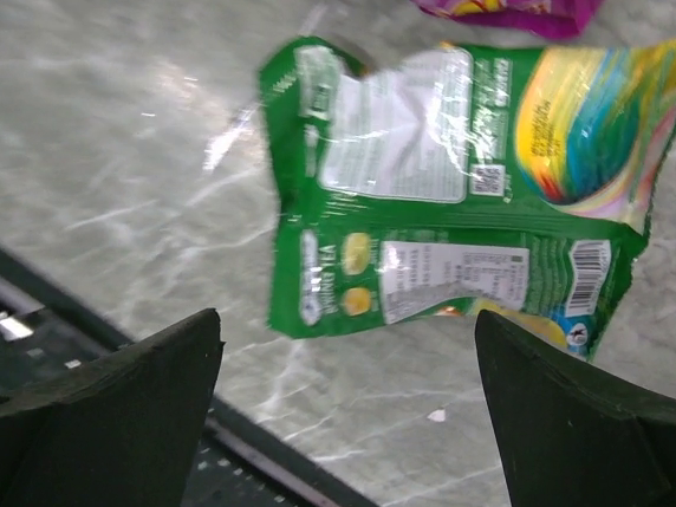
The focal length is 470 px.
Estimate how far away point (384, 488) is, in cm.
27.6
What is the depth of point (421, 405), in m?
0.254
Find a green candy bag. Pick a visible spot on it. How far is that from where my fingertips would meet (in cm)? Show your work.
Where the fingertips would meet: at (347, 322), depth ≈ 14.9 cm
Green candy bag: at (461, 181), depth ≈ 18.0 cm
Ahead = object depth - fingertip depth = 18.0 - 14.9 = 3.1 cm
Right of the fingertips ≈ 4.3 cm
Down from the fingertips ≈ -5.1 cm
Straight-line distance = sqrt(ahead^2 + right^2 + down^2) = sqrt(3.1^2 + 4.3^2 + (-5.1)^2) = 7.4 cm
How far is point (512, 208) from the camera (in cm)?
18.3
